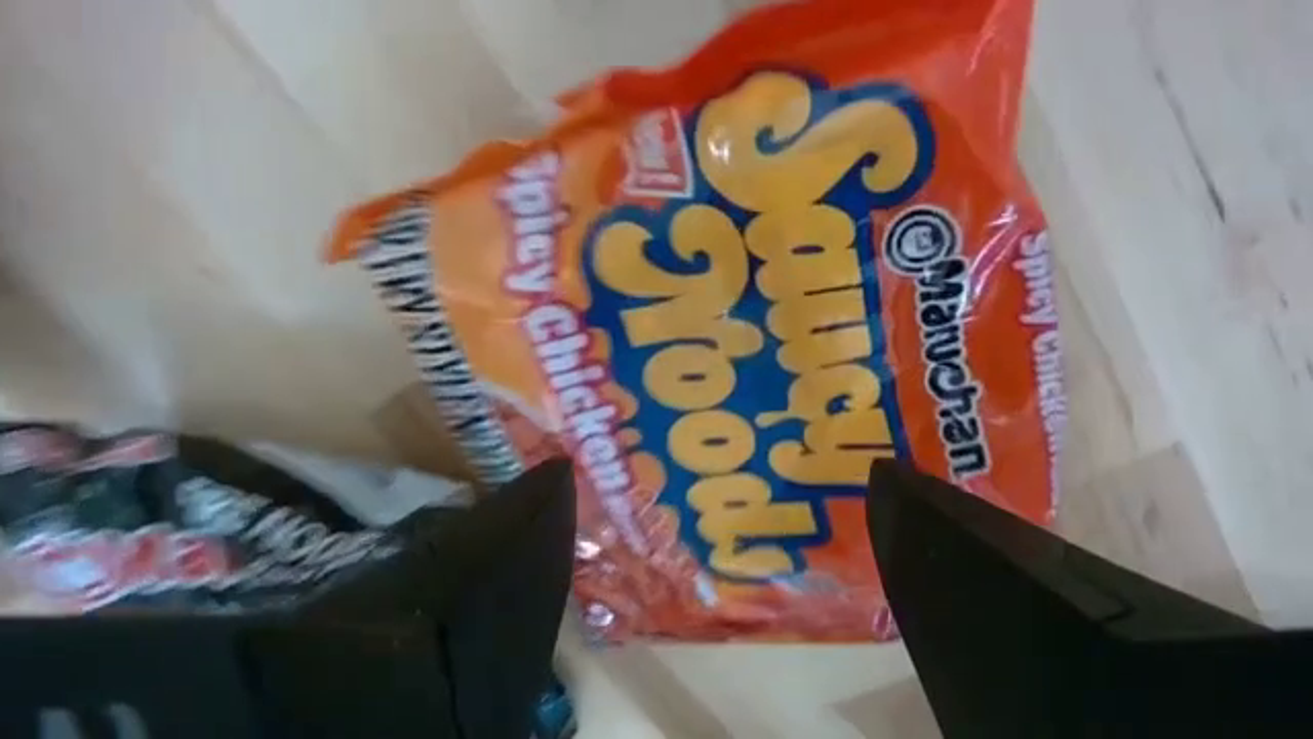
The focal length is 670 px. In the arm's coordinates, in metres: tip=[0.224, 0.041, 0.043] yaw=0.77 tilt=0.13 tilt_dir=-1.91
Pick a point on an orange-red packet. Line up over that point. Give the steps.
Orange-red packet: at (719, 286)
Spot straight below the gripper: (729, 450)
Offset right in the image ≈ -0.003 m
Offset up in the image ≈ 0.030 m
Image right, in the arm's axes = (cos(yaw), sin(yaw)) = (cos(0.77), sin(0.77)) = (0.718, 0.696)
Image up, in the arm's axes = (-sin(yaw), cos(yaw)) = (-0.696, 0.718)
Move = offset right × image right + offset up × image up = -0.003 × (0.718, 0.696) + 0.030 × (-0.696, 0.718) = (-0.023, 0.019) m
Goal = tip + move = (0.224, 0.041) + (-0.023, 0.019) = (0.201, 0.060) m
Distance to move = √((-0.023)² + 0.019²) = 0.030 m
Lined up to begin with (within 0.02 m)? 0.030 ≥ 0.02, so no
